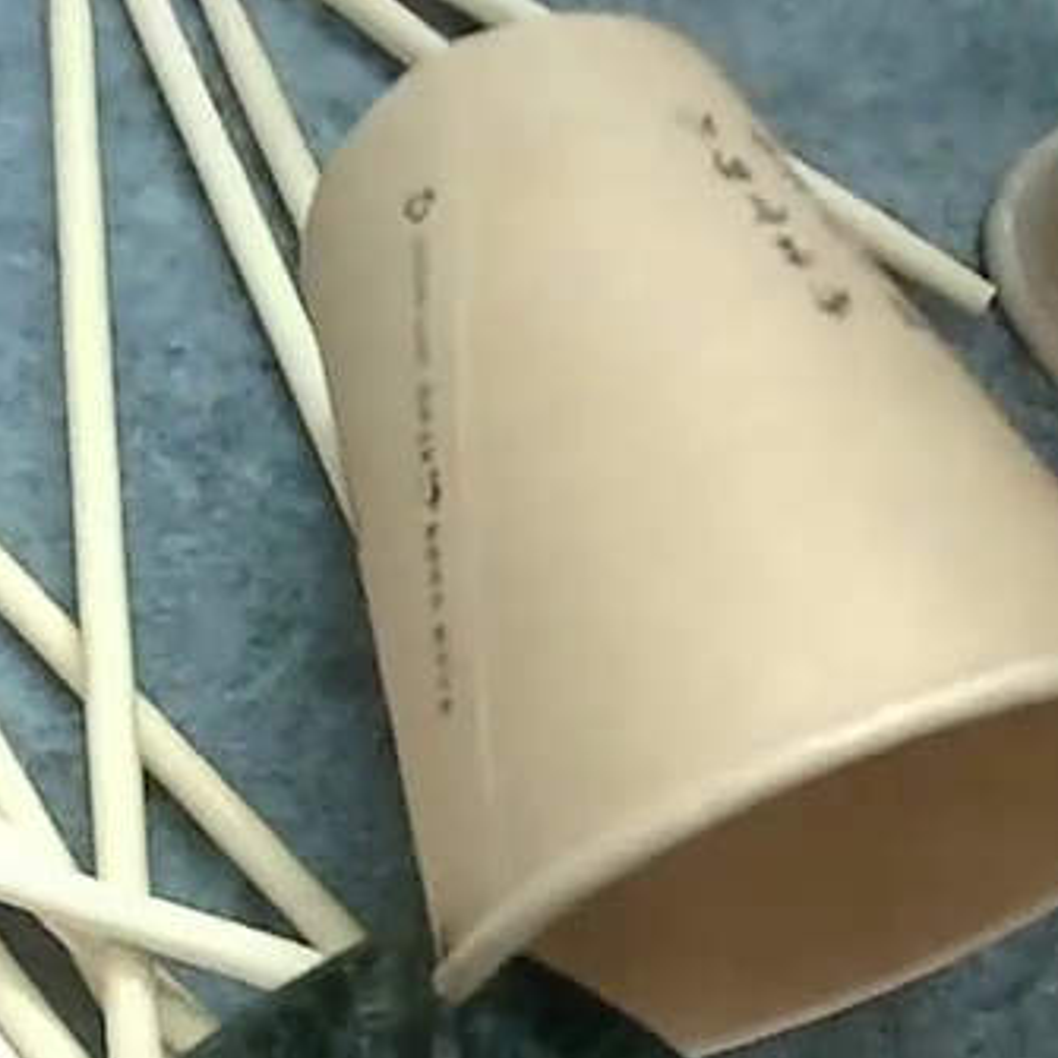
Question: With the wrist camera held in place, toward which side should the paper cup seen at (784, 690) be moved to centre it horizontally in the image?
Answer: Left

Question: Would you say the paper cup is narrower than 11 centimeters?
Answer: Yes

